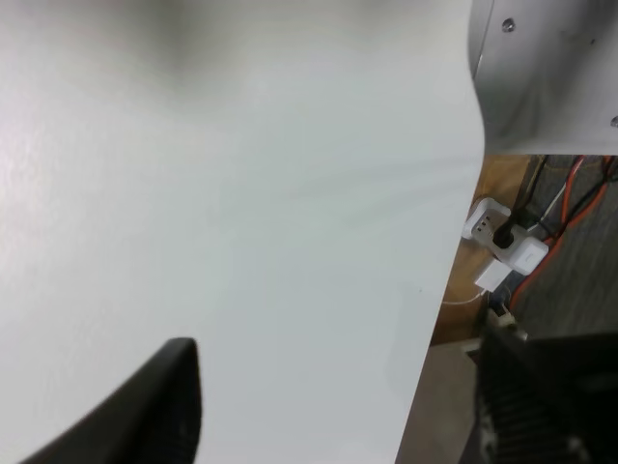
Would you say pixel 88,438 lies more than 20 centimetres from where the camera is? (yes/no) no
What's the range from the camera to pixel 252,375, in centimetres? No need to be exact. Pixel 252,375 is at a depth of 26 centimetres.
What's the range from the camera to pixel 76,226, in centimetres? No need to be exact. The distance between the lens and pixel 76,226 is 20 centimetres.
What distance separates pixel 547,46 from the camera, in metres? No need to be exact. From the viewpoint of this photo, pixel 547,46 is 0.36 metres away.
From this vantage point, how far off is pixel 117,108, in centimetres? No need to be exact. From the viewpoint of this photo, pixel 117,108 is 18 centimetres away.
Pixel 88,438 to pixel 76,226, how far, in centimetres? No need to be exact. The distance from pixel 88,438 to pixel 76,226 is 12 centimetres.
